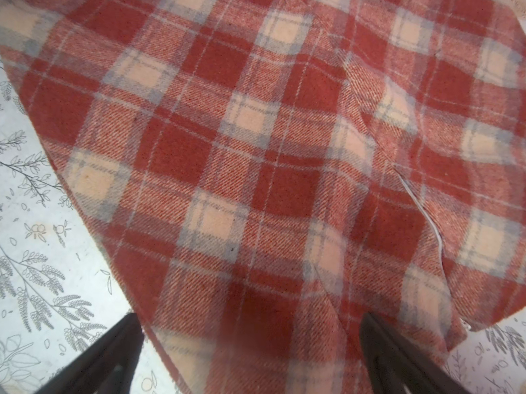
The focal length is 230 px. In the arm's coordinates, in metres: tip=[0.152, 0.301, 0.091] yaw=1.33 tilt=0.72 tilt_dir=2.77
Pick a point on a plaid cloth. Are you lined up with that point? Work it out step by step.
Plaid cloth: pixel (312, 162)
Where the gripper would land if lowered straight down: (238, 300)
Offset right in the image ≈ 0.059 m
Offset up in the image ≈ 0.096 m
Image right, in the arm's axes = (cos(yaw), sin(yaw)) = (cos(1.33), sin(1.33)) = (0.238, 0.971)
Image up, in the arm's axes = (-sin(yaw), cos(yaw)) = (-0.971, 0.238)
Move = offset right × image right + offset up × image up = 0.059 × (0.238, 0.971) + 0.096 × (-0.971, 0.238) = (-0.079, 0.080) m
Goal = tip + move = (0.152, 0.301) + (-0.079, 0.080) = (0.073, 0.381) m
Distance to move = √((-0.079)² + 0.080²) = 0.112 m
Lined up (within 0.02 m)? 0.112 ≥ 0.02, so no
